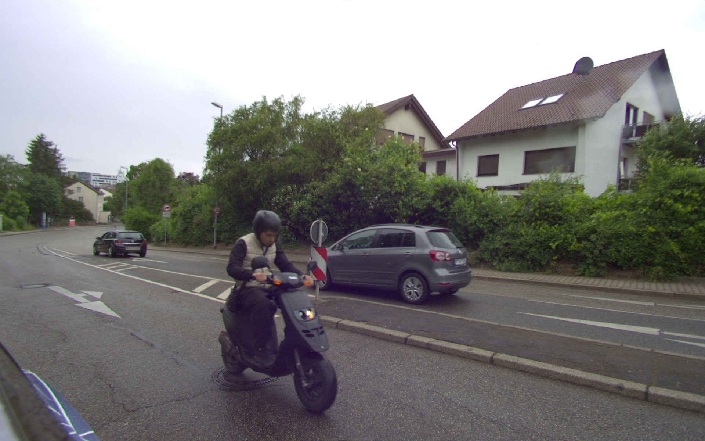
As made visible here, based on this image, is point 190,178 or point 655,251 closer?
point 655,251

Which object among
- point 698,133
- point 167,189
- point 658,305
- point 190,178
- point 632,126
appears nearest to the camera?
point 658,305

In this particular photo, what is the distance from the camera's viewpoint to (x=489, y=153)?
24.1 meters

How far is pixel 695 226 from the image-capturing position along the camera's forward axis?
996 cm

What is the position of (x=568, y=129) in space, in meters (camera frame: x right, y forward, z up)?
(12.06, 19.92, 4.75)

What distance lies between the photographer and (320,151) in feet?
71.1

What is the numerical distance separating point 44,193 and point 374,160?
88964 millimetres

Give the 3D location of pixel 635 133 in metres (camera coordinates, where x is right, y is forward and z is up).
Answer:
(17.38, 22.06, 5.02)

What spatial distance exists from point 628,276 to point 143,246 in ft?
67.3

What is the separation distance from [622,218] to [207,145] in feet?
75.3

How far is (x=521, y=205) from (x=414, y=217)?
5035mm

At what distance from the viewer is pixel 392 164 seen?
1656 centimetres

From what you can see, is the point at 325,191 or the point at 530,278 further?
the point at 325,191

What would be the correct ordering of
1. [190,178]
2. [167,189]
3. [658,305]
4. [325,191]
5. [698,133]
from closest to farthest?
1. [658,305]
2. [698,133]
3. [325,191]
4. [167,189]
5. [190,178]

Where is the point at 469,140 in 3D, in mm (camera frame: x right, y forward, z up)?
(8496, 25454, 5294)

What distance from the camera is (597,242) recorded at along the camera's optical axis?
1147 cm

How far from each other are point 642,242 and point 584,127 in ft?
33.8

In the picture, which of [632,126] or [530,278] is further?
[632,126]

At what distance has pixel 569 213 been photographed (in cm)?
1248

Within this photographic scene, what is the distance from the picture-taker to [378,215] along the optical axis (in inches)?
733

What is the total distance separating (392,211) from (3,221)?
7704cm

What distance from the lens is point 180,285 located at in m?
9.59

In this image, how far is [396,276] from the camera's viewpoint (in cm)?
756
